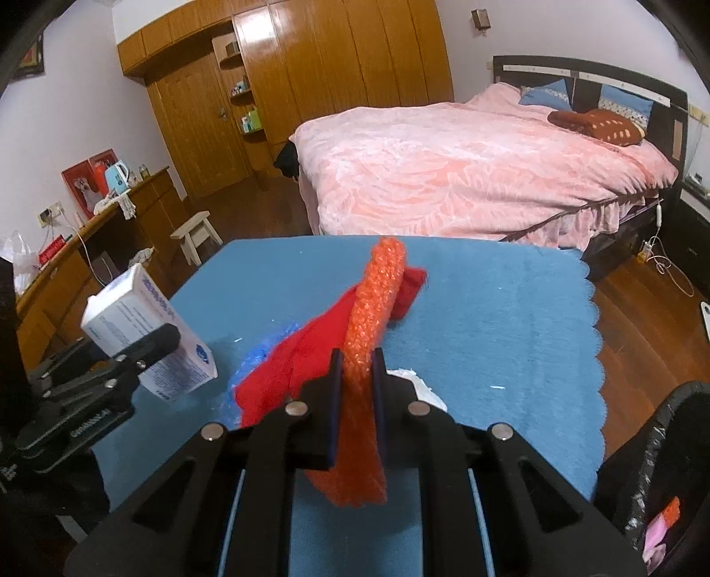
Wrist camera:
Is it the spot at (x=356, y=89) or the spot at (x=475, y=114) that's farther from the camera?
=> The spot at (x=356, y=89)
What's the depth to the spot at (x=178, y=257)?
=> 64.6 inches
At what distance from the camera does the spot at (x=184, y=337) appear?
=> 6.7 inches
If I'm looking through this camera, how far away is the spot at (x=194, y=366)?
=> 6.9 inches
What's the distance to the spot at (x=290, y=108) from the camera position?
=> 91.8 inches
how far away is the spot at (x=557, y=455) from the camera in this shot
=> 5.2 inches
